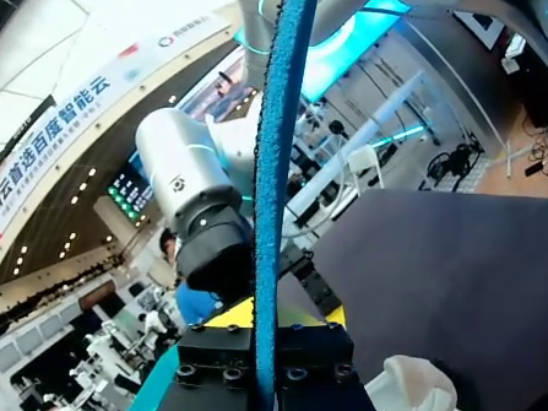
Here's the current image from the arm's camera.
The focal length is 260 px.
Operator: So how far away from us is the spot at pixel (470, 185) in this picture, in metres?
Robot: 1.526 metres
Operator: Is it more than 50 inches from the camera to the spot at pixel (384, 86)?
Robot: yes
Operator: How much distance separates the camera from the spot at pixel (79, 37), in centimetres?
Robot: 423.3 centimetres
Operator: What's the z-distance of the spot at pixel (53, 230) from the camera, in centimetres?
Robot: 550.7 centimetres
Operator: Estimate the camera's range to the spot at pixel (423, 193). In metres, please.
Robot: 0.571 metres
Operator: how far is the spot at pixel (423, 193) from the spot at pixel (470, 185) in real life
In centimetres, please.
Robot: 145.4 centimetres
